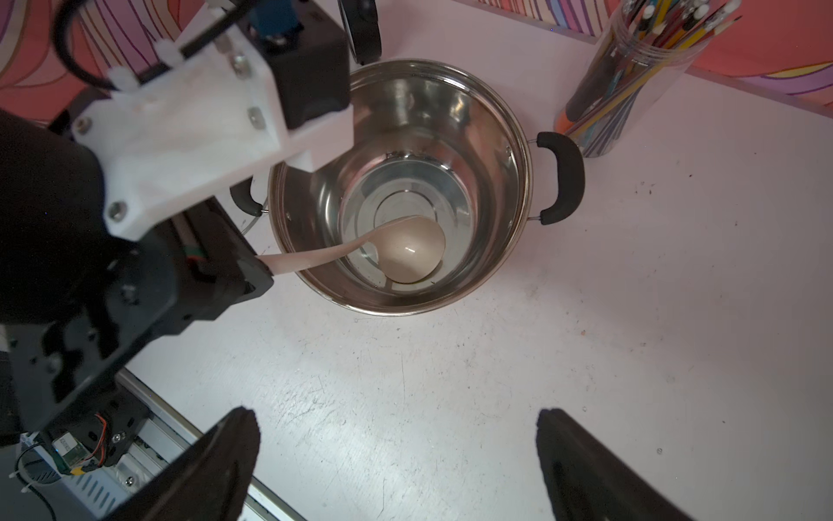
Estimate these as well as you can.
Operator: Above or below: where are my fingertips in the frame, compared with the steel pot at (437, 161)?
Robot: below
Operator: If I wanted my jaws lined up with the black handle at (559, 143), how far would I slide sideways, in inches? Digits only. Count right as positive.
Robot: 5.7
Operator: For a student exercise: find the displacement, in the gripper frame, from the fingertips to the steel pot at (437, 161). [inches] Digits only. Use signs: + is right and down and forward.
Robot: [1.8, -0.8, 14.2]
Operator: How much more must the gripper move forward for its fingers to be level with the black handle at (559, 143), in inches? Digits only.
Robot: 9.0
